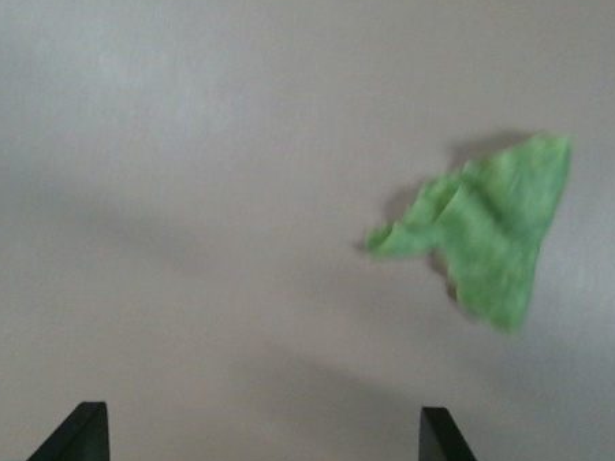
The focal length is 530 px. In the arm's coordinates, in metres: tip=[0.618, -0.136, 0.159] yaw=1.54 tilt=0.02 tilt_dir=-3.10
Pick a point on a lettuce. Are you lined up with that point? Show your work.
Lettuce: at (483, 227)
Where the gripper would land: (282, 314)
Error right in the picture ≈ 0.115 m
Error up in the picture ≈ 0.053 m
Picture right, in the arm's axes = (cos(yaw), sin(yaw)) = (cos(1.54), sin(1.54)) = (0.031, 1.000)
Picture up, in the arm's axes = (-sin(yaw), cos(yaw)) = (-1.000, 0.031)
Move = error right × picture right + error up × picture up = 0.115 × (0.031, 1.000) + 0.053 × (-1.000, 0.031) = (-0.049, 0.117) m
Target = tip + move = (0.618, -0.136) + (-0.049, 0.117) = (0.569, -0.019) m
Length of the move = √((-0.049)² + 0.117²) = 0.127 m
Lined up (within 0.02 m)? 0.127 ≥ 0.02, so no
